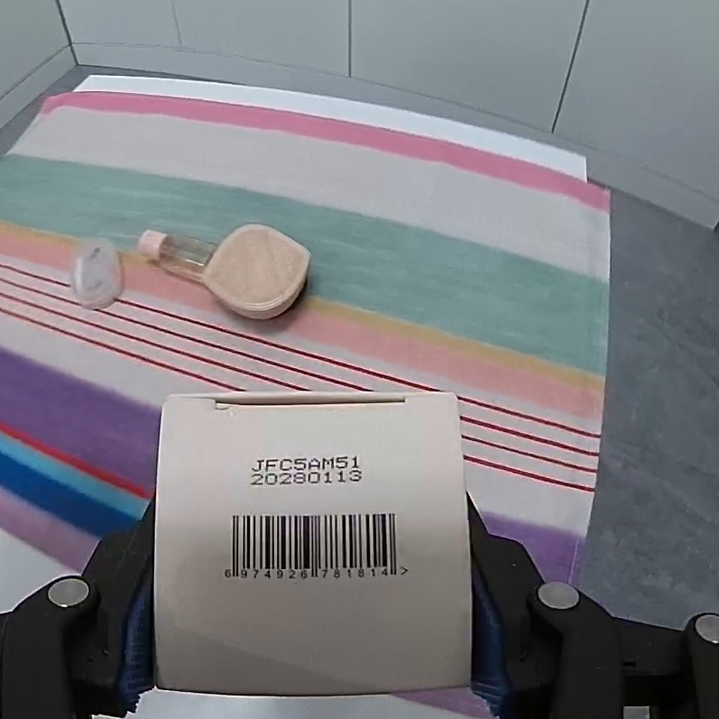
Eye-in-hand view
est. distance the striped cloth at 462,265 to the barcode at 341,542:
335 mm
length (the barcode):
26 mm
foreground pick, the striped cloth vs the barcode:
the barcode
